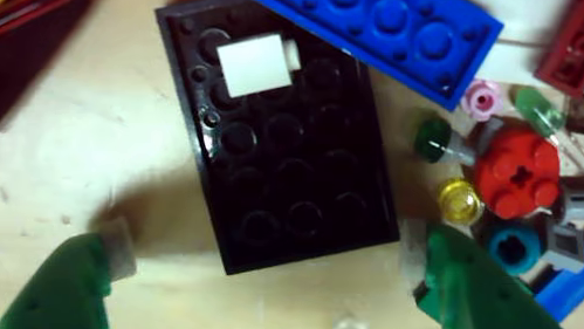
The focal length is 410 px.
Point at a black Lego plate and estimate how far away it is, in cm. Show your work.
Position in the image: (292, 166)
Endpoints: (193, 147), (372, 98)
Span in the image = √((372 − 193)² + (147 − 98)²) = 186 px
Real span ≈ 4.5 cm
Depth = focal length × real span ÷ span in the image = 410 × 4.5 ÷ 186 = 9.9 cm
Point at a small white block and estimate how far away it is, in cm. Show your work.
Position in the image: (258, 63)
Endpoints: (222, 72), (298, 55)
Span in the image = √((298 − 222)² + (72 − 55)²) = 78 px
Real span ≈ 1.8 cm
Depth = focal length × real span ÷ span in the image = 410 × 1.8 ÷ 78 = 9.5 cm
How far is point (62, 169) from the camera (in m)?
0.10
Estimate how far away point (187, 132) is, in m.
0.10
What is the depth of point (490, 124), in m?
0.10
